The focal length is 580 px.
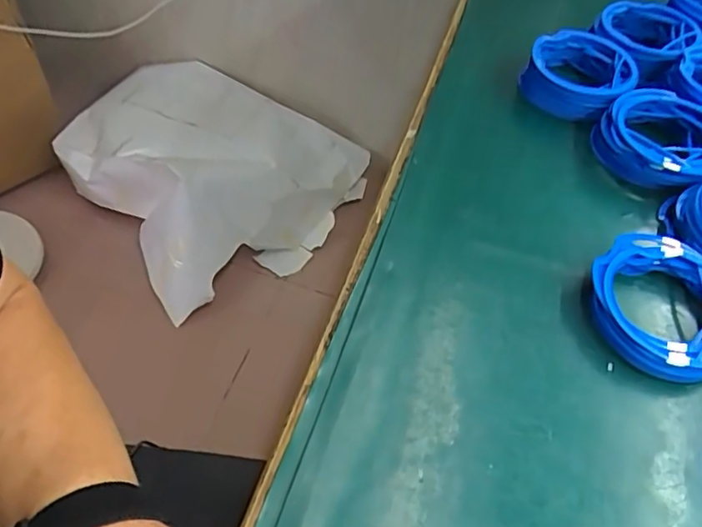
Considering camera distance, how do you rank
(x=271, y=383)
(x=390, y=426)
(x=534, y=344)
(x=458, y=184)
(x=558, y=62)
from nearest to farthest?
(x=390, y=426) → (x=534, y=344) → (x=458, y=184) → (x=558, y=62) → (x=271, y=383)

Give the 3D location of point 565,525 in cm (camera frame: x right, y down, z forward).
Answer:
(11.6, 14.2, 31.2)

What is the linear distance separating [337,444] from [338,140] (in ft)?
3.729

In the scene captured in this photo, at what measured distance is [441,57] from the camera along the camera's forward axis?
569 mm

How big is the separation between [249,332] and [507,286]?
85.1 cm

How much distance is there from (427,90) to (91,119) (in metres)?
1.054

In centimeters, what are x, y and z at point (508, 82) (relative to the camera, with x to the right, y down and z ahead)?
(14.6, -16.8, 53.5)

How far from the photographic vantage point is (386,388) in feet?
1.143

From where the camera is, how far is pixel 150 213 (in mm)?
1282

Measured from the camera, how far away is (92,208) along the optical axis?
4.408ft

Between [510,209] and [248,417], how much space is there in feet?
2.687

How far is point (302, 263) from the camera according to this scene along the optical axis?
1.337 meters

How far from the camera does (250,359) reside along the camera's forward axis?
115.4cm

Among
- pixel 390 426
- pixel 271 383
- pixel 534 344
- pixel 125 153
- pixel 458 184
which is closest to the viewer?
pixel 390 426

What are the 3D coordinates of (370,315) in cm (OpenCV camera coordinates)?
(1.3, 3.4, 37.9)

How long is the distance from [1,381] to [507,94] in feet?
1.513

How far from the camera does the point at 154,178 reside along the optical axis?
122.9cm

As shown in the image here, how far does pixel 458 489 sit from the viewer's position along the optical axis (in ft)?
1.053

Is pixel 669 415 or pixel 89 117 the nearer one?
pixel 669 415

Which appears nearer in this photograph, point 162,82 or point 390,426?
point 390,426

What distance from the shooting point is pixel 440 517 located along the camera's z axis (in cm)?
31.1

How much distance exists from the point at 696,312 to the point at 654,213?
0.089 metres

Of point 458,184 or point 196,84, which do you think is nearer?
point 458,184
